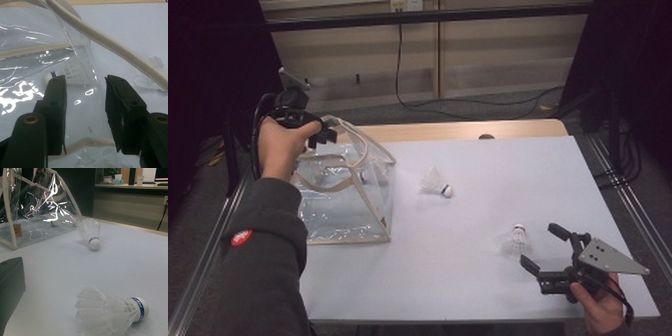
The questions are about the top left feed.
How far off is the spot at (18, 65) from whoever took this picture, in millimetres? 290mm
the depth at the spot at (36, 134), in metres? 0.063m
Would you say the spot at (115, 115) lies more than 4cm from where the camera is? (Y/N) Y
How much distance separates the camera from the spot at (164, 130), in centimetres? 6.5cm
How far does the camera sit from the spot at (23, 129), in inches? 2.6in
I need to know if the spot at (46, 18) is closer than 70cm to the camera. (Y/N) Y
